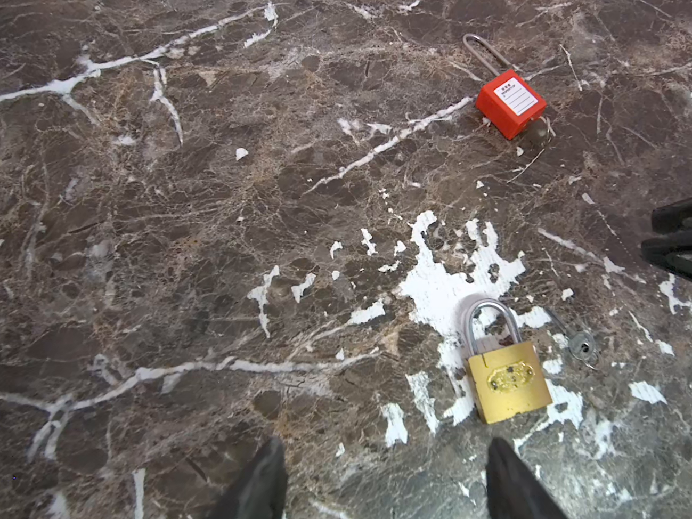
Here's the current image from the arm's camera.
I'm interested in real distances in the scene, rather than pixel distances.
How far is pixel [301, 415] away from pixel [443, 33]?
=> That's roughly 33.7cm.
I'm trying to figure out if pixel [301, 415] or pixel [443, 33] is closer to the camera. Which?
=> Going with pixel [301, 415].
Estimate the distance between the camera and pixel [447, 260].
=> Roughly 26.2cm from the viewpoint.
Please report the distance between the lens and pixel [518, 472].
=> 7.5cm.
